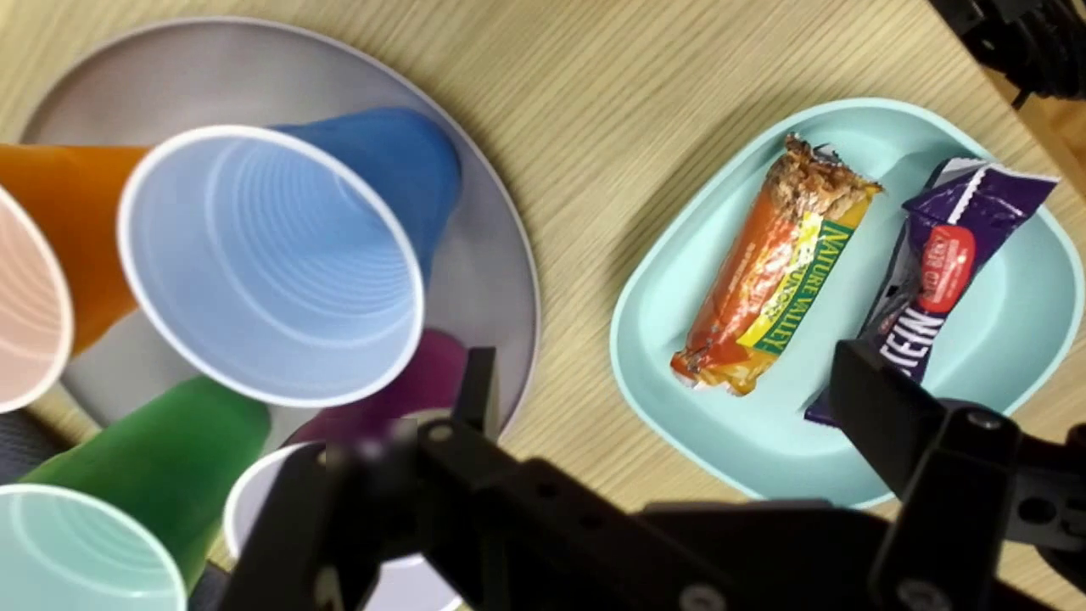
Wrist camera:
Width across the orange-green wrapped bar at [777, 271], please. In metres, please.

I'd say 0.04 metres.

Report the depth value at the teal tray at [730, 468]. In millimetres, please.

Looks like 337 millimetres.

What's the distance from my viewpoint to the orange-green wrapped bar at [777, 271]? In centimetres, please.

Somewhere near 28 centimetres.

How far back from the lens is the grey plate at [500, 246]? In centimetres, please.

30 centimetres.

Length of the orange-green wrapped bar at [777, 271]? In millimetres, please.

Probably 117 millimetres.

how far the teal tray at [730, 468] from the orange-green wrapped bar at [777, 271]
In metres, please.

The distance is about 0.12 metres.

